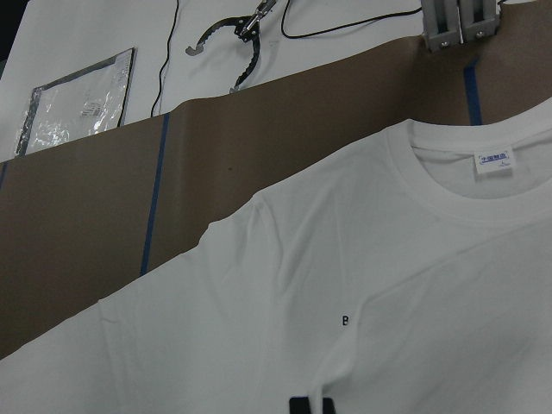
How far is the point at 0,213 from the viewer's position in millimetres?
702

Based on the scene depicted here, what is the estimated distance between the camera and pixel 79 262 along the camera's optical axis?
56.6 centimetres

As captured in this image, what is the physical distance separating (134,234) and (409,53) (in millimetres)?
406

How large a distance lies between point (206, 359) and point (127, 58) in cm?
70.9

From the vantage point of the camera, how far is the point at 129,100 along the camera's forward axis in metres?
0.821

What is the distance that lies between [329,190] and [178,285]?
0.688 feet

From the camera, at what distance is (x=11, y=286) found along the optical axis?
61.7 cm

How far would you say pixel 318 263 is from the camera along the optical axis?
1.320 feet

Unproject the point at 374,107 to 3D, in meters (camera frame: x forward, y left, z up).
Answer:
(0.435, -0.106, 0.107)

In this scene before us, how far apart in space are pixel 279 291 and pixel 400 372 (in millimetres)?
138

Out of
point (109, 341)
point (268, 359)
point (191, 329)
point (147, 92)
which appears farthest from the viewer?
point (147, 92)

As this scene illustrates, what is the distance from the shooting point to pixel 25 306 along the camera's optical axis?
586mm

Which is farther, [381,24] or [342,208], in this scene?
[381,24]

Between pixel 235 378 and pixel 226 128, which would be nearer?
pixel 235 378

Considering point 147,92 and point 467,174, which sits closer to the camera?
point 467,174

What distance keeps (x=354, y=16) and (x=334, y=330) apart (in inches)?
19.28

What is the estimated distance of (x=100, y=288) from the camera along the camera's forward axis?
530mm

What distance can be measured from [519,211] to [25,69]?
1.228 metres

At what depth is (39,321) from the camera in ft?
1.846

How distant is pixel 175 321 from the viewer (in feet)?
1.505

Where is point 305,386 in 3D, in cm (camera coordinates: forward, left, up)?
(36.8, -2.6, -16.7)

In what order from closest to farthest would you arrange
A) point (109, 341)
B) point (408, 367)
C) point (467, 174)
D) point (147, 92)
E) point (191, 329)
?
point (408, 367) < point (467, 174) < point (191, 329) < point (109, 341) < point (147, 92)

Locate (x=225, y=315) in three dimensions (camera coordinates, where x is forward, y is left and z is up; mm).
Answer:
(432, 56, -119)
